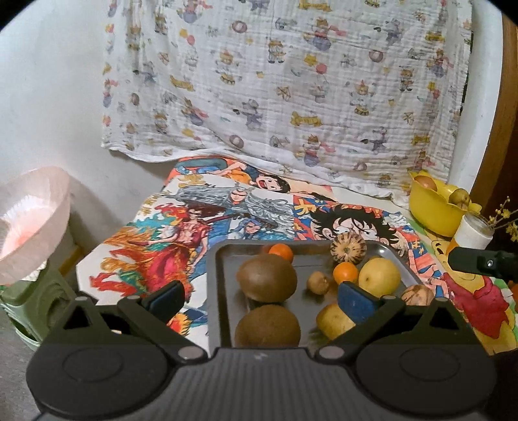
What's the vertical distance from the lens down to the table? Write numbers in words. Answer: Nine inches
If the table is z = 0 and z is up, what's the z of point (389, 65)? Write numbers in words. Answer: Fourteen inches
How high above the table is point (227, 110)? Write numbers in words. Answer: Five inches
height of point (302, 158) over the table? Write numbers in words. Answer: Two inches
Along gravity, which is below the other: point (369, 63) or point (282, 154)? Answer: Point (282, 154)
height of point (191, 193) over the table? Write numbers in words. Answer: Zero inches
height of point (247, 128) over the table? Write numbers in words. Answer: Four inches
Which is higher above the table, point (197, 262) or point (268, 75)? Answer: Point (268, 75)
